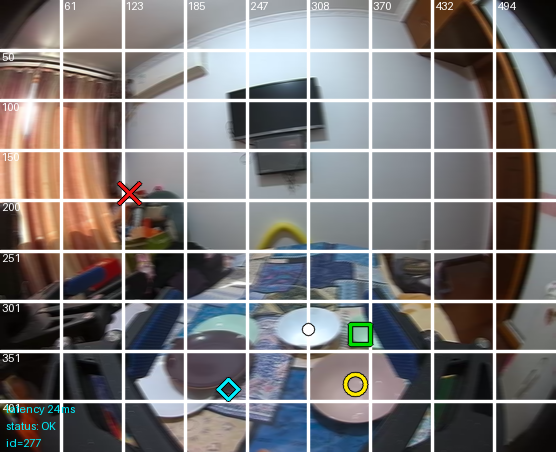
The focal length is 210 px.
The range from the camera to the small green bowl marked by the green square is 41.2 cm.
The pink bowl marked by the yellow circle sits 27.9 cm from the camera.
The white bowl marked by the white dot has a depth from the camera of 47.7 cm.
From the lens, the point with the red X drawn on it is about 185.5 cm away.
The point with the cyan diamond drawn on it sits 31.2 cm from the camera.
